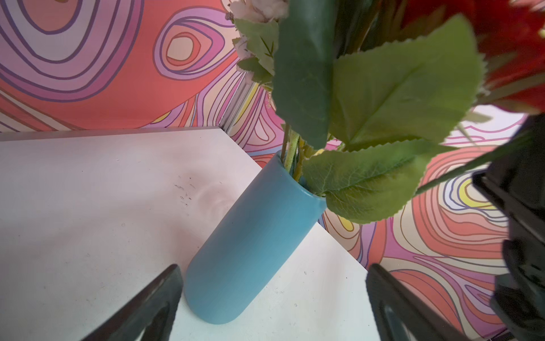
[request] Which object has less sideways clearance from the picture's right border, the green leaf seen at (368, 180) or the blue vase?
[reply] the green leaf
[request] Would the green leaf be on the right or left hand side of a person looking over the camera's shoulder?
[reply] right
